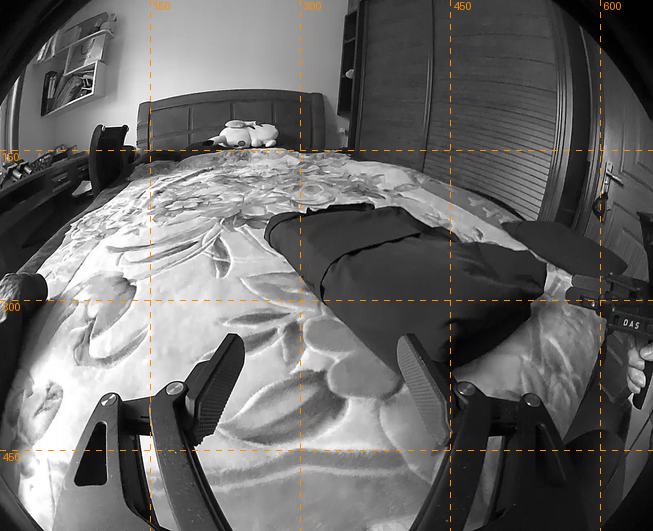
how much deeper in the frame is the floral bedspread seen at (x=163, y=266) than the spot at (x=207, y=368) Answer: About 9.4 inches
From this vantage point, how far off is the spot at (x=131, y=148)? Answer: About 45.4 inches
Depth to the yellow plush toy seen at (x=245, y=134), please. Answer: About 52.1 inches
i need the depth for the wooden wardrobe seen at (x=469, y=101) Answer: About 27.8 inches
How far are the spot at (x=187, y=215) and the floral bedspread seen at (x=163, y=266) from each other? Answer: About 8.9 inches
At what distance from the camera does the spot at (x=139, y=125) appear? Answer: About 44.7 inches
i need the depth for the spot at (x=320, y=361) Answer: About 8.2 inches
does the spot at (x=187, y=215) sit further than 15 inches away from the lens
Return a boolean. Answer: True
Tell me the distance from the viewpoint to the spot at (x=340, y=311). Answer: About 9.7 inches
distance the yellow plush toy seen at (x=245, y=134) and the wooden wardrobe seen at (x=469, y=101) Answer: About 48.9 inches
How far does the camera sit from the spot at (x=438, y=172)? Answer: About 38.5 inches
